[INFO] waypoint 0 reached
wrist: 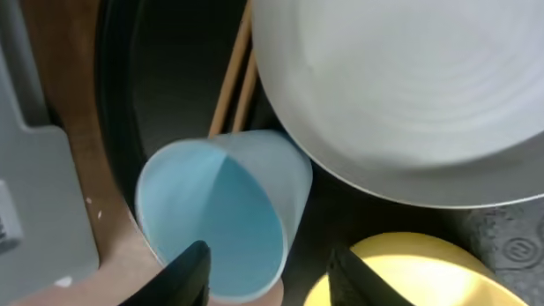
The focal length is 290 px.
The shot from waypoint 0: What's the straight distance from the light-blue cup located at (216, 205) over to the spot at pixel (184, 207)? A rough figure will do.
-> 2 cm.
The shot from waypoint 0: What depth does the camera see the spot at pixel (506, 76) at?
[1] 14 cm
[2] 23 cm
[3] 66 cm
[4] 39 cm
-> [1] 14 cm
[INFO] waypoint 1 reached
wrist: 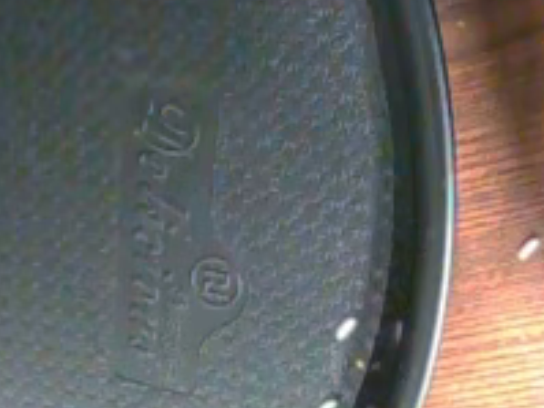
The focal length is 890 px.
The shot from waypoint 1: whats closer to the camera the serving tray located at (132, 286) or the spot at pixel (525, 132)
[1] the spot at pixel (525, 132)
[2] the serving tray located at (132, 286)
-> [1] the spot at pixel (525, 132)
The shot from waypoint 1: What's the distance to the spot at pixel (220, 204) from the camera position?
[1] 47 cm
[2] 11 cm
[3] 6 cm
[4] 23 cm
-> [4] 23 cm
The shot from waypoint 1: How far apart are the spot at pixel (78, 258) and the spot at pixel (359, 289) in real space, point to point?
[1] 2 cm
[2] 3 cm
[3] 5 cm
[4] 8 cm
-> [4] 8 cm
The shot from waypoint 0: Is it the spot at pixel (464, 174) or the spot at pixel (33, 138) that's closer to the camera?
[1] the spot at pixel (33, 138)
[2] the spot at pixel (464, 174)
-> [2] the spot at pixel (464, 174)
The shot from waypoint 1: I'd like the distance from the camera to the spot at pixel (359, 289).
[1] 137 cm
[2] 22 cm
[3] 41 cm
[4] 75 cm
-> [2] 22 cm
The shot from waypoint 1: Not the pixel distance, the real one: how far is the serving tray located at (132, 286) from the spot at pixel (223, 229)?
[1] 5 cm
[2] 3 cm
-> [2] 3 cm
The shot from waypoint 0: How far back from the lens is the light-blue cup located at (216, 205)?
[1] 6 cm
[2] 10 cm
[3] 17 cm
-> [3] 17 cm
